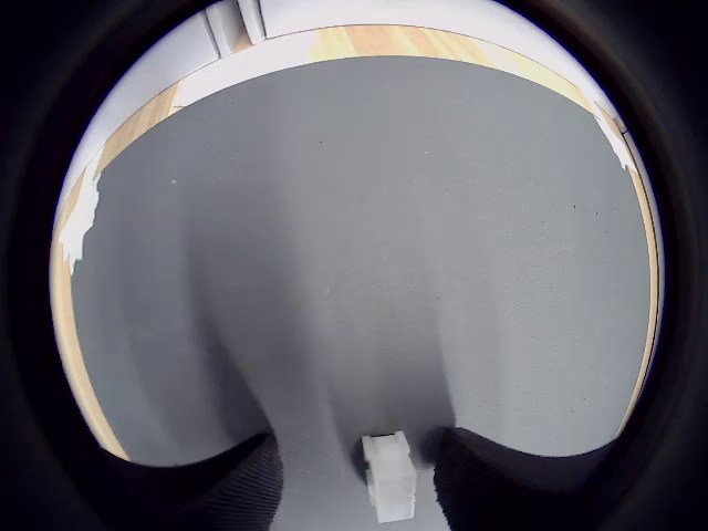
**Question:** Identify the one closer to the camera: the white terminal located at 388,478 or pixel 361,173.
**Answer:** The white terminal located at 388,478.

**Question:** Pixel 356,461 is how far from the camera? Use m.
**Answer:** 0.077 meters.

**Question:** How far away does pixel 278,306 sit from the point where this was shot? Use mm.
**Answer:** 79 millimeters.

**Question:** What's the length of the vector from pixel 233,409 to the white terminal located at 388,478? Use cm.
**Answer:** 4.8 centimeters.

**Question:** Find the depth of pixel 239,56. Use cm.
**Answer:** 8.3 centimeters.

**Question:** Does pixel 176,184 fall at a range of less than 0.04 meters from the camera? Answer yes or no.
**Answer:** No.

